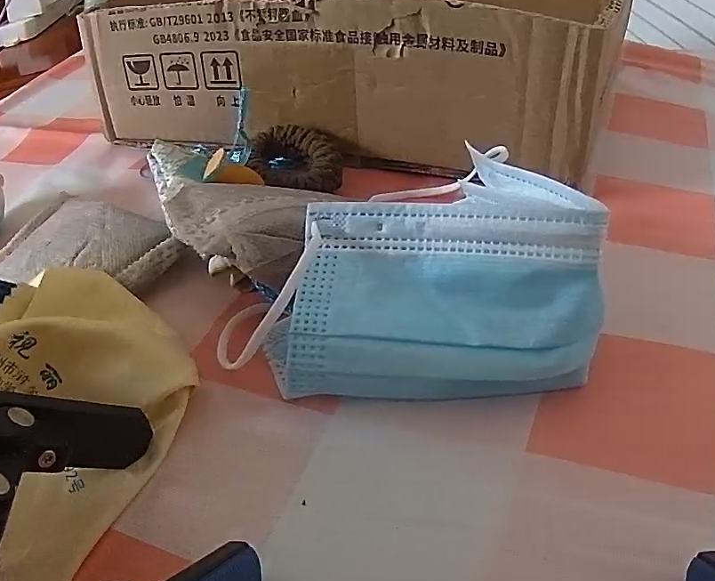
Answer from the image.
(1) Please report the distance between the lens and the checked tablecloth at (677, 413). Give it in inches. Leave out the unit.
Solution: 6.9
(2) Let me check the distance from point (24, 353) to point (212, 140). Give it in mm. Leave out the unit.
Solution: 175
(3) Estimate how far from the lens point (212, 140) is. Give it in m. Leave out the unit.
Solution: 0.321
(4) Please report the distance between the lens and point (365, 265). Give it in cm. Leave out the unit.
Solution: 18.5
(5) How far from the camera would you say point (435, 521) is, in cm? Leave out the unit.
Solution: 15.6
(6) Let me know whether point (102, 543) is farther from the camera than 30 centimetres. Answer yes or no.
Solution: no
